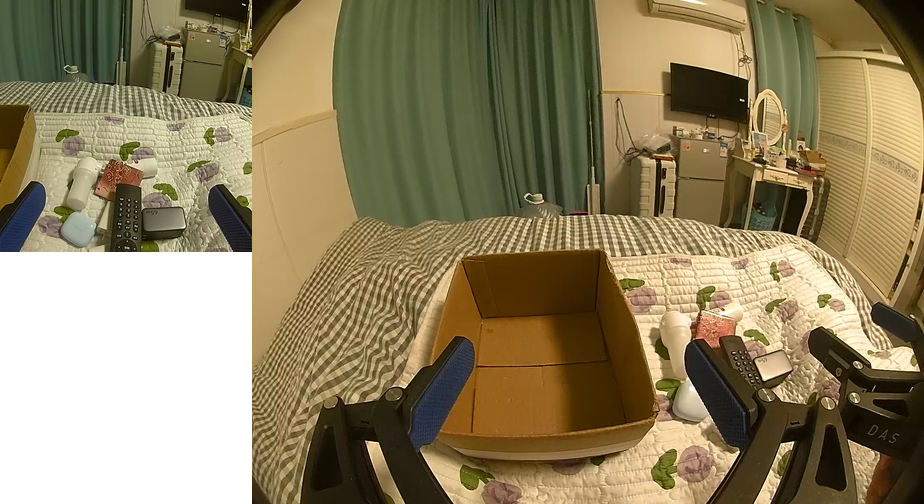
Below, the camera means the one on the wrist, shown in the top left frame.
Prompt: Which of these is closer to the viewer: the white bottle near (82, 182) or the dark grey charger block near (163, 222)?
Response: The dark grey charger block

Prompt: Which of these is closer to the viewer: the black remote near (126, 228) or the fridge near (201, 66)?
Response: The black remote

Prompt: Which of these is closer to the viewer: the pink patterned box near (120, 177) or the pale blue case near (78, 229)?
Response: The pale blue case

